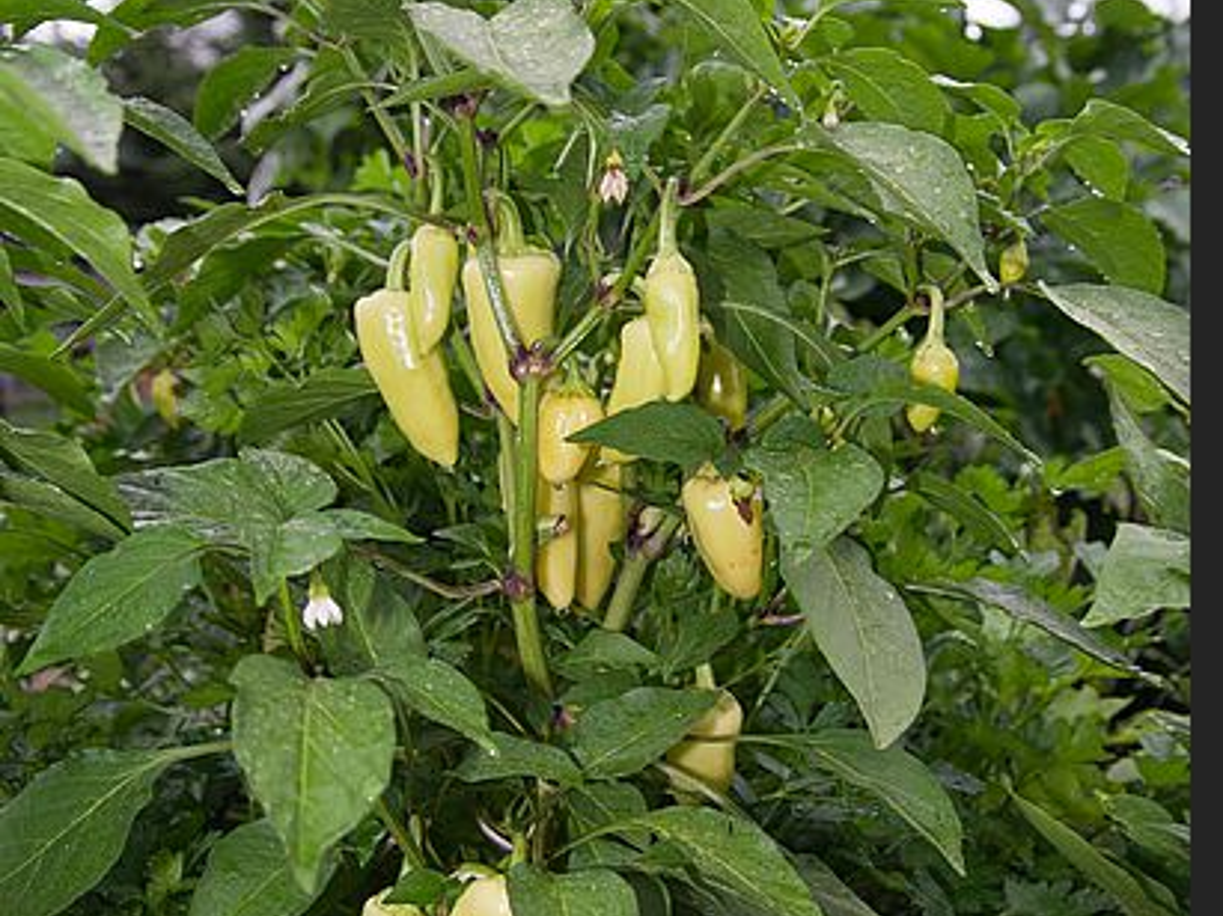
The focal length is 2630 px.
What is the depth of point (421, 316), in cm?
116.5
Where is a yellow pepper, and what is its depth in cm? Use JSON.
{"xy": [409, 373], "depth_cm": 118.0}
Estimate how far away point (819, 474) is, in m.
1.10
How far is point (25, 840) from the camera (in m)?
1.13
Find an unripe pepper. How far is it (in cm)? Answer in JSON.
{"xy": [522, 304], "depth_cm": 115.5}
